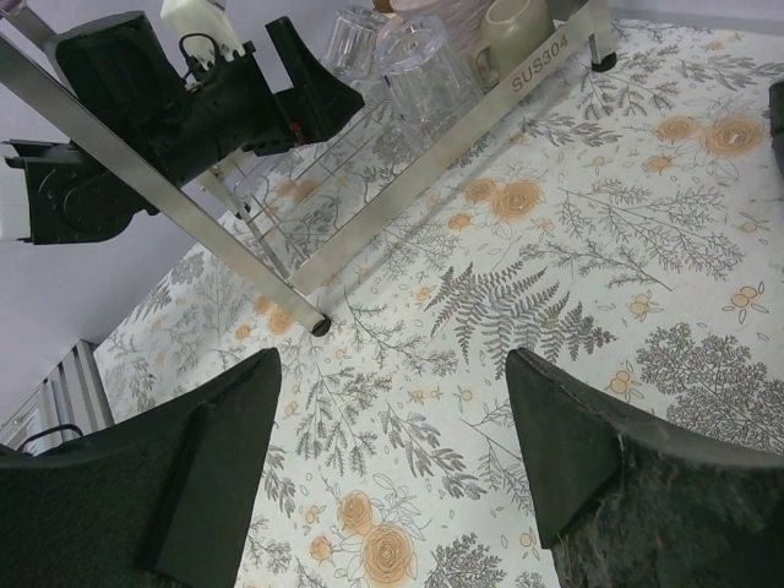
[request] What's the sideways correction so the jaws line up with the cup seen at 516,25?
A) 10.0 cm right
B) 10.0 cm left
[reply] A
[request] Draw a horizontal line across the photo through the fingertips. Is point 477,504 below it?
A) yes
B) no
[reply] A
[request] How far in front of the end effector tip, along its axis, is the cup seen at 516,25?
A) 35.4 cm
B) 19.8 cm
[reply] A
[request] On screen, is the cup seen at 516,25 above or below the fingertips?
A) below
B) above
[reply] B
